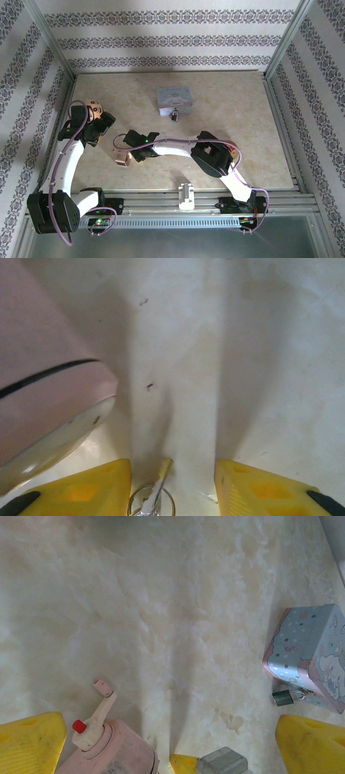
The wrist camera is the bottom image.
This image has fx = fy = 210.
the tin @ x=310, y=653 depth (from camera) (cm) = 30.7
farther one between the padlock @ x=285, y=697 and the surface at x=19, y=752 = padlock @ x=285, y=697
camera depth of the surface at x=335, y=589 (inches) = 18.9
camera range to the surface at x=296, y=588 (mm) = 395
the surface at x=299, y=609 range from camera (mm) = 361
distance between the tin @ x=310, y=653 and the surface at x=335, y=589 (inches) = 11.1
